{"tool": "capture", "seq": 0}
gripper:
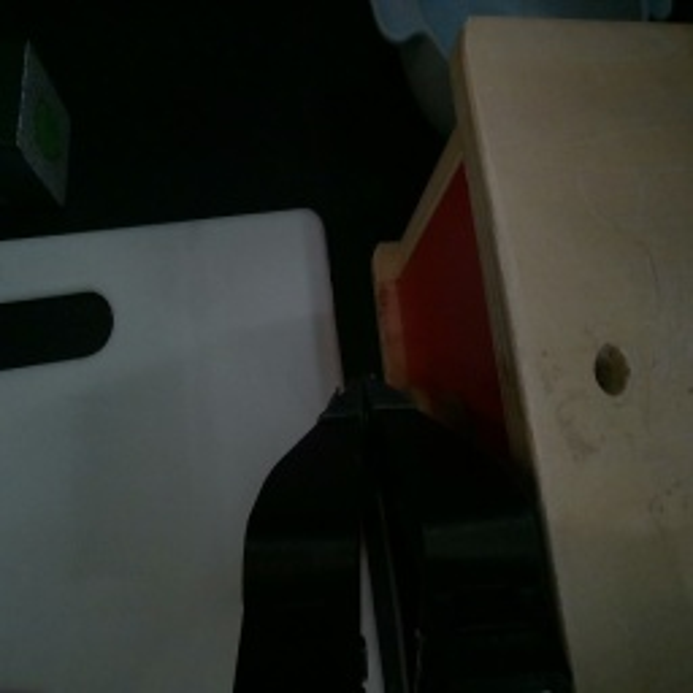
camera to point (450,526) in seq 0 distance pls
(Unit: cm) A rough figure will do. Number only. 7
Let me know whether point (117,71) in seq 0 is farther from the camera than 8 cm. Yes
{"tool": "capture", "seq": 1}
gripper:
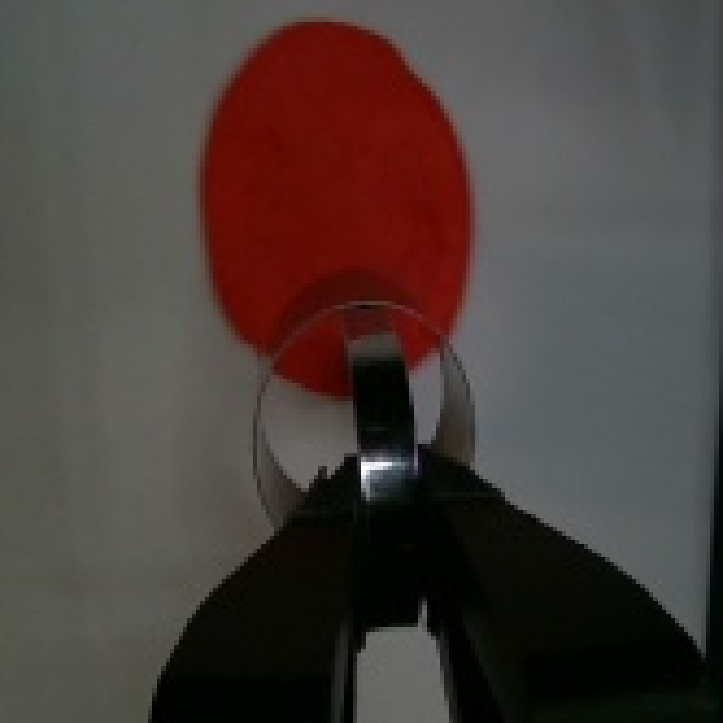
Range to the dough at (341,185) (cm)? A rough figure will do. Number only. 23
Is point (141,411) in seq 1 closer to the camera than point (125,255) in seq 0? No
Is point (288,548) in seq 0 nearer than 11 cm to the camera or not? Yes
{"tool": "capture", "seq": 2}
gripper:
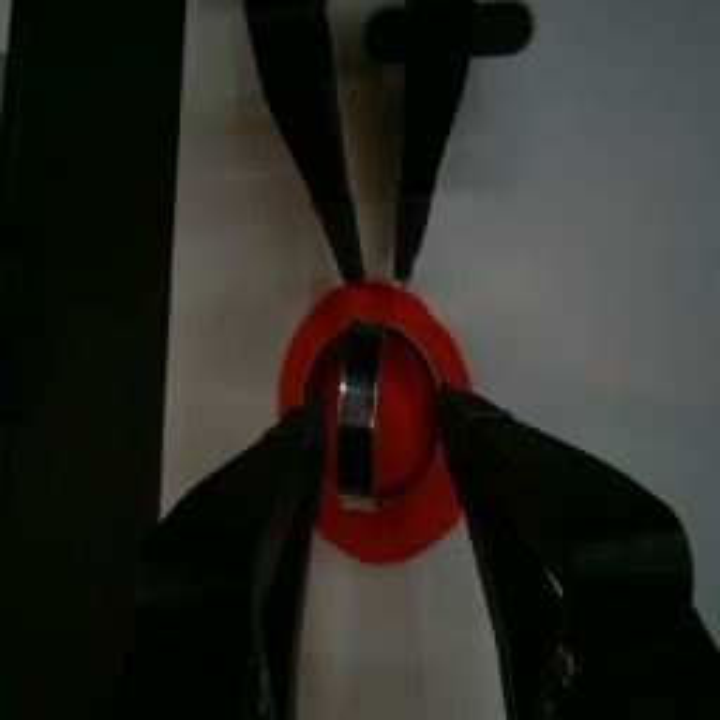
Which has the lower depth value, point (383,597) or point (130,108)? point (383,597)
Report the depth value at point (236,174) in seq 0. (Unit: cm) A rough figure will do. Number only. 20
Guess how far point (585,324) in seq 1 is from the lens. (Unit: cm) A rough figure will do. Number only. 25
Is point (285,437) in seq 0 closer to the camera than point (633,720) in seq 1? No
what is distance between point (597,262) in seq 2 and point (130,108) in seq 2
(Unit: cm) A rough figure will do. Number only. 24
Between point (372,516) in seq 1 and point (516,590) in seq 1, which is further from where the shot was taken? point (372,516) in seq 1
